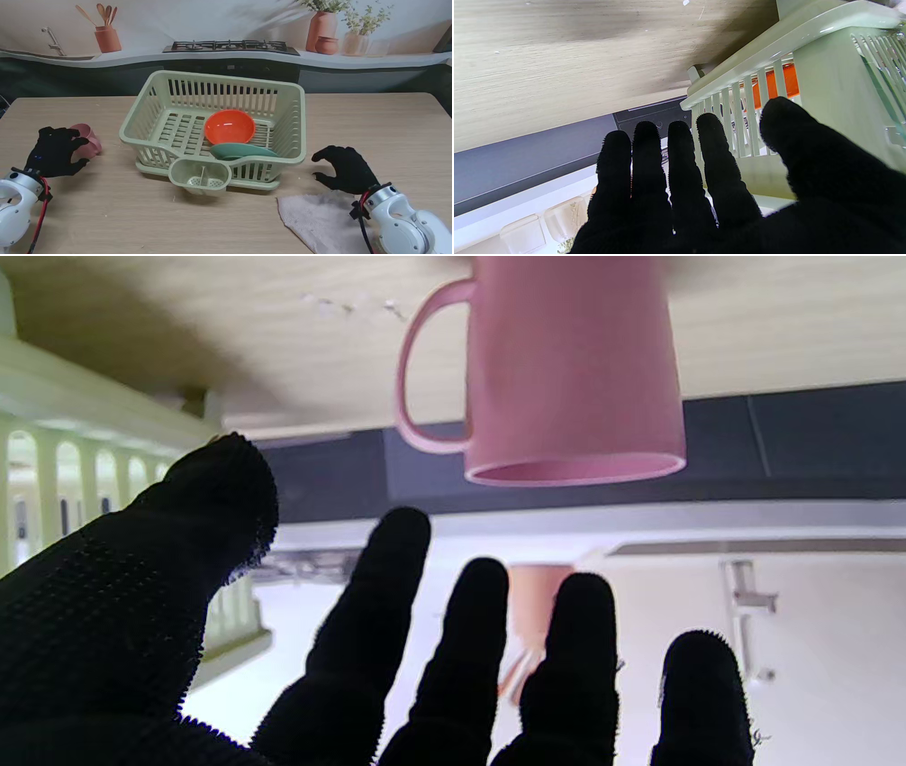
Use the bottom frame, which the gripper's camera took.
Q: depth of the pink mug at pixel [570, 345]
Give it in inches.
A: Maybe 6.0 in.
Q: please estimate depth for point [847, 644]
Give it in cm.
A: The depth is 45.1 cm.
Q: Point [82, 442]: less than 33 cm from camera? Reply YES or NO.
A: YES
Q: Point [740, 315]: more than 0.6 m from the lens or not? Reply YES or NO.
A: NO
